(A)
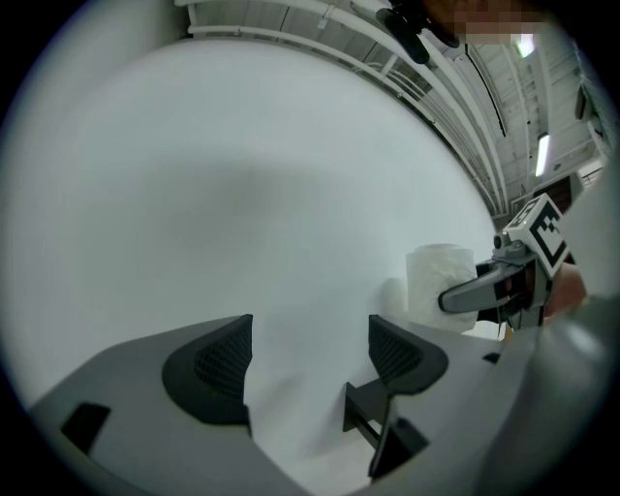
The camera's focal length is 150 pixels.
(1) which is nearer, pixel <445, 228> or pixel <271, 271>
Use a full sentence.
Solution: Weighing pixel <445, 228> against pixel <271, 271> for camera distance, the nearer is pixel <271, 271>.
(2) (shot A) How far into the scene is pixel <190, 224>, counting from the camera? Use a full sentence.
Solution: By my estimate, pixel <190, 224> is 11.8 centimeters from the camera.
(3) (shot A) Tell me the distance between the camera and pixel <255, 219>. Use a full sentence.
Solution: The distance from the camera to pixel <255, 219> comes out to 14.3 centimeters.
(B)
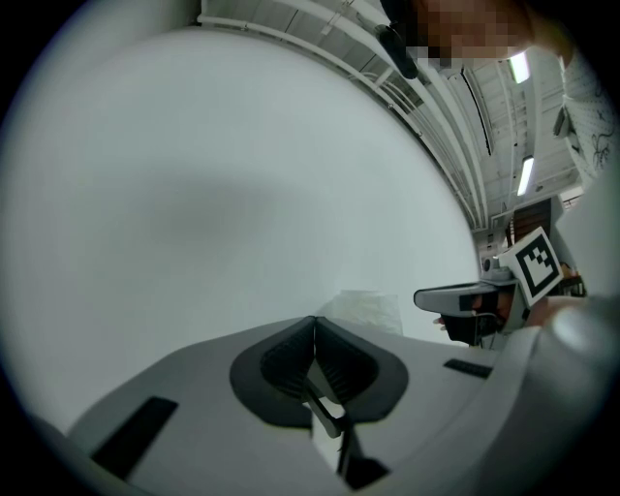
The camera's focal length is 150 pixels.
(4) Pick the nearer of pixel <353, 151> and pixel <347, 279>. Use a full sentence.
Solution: Depth-wise, of pixel <353, 151> and pixel <347, 279>, the nearer is pixel <347, 279>.
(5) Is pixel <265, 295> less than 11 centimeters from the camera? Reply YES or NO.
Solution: NO.
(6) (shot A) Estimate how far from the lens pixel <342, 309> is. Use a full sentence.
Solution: From the lens, pixel <342, 309> is about 15.5 centimeters away.
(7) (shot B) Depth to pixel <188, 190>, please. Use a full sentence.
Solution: Seen from the camera, pixel <188, 190> lies at a depth of 13.5 centimeters.
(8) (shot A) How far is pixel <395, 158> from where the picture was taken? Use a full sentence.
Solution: Along the camera's viewing axis, pixel <395, 158> is 26.6 centimeters out.
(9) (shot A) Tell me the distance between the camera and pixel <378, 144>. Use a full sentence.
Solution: In camera coordinates, pixel <378, 144> has a depth of 25.8 centimeters.
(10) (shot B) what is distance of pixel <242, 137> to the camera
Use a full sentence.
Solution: Along the camera's viewing axis, pixel <242, 137> is 17.9 centimeters out.
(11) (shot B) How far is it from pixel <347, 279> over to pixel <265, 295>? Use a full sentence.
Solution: The distance from pixel <347, 279> to pixel <265, 295> is 12.6 centimeters.
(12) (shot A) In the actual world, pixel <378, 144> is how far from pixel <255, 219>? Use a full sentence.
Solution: Pixel <255, 219> lies at a distance from pixel <378, 144> of about 30.0 centimeters.
